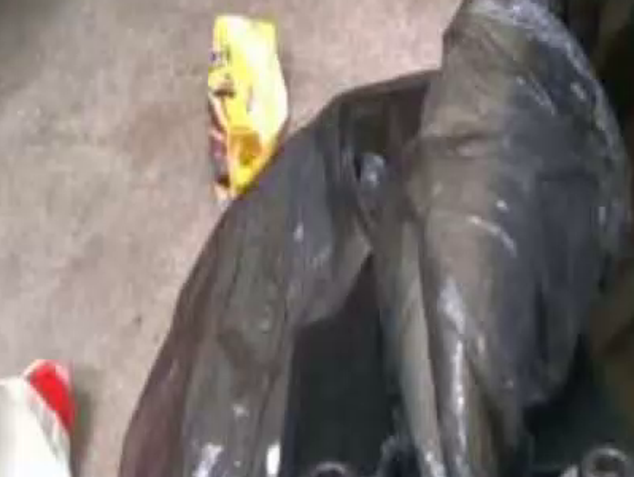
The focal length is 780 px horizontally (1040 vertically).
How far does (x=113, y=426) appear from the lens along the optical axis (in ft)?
1.892

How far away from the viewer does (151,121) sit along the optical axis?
0.766m

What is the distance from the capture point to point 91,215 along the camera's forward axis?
69.8 centimetres

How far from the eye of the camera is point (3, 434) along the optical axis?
1.722 feet

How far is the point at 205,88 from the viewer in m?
0.794

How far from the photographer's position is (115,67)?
821 mm

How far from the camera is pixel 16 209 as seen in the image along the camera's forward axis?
2.337 feet

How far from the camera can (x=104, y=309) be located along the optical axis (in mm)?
632

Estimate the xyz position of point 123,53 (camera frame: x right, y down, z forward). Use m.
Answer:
(-0.204, -0.144, 0.835)

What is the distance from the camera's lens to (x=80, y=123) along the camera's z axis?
774mm
